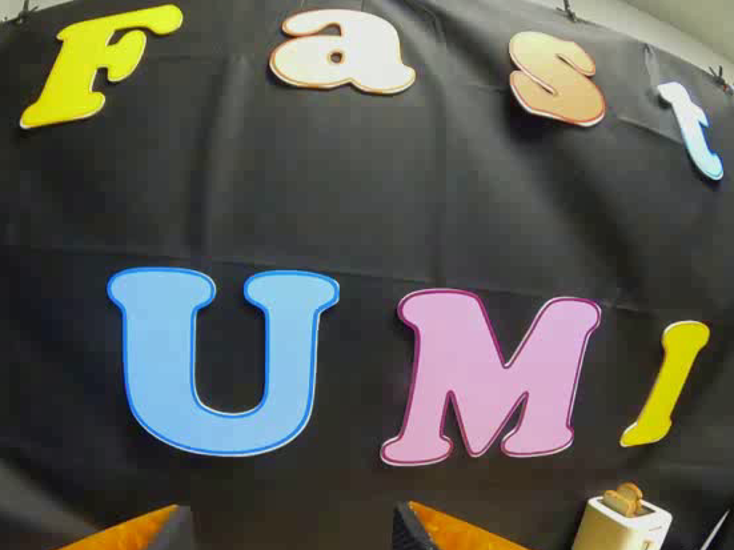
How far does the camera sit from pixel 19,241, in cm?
51.7 cm
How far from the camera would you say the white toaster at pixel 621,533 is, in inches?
21.0 in
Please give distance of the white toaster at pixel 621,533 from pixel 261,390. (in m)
0.713 m
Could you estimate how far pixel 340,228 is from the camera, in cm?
60.3 cm
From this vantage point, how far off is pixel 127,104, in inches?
23.0 in
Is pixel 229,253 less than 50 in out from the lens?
Yes
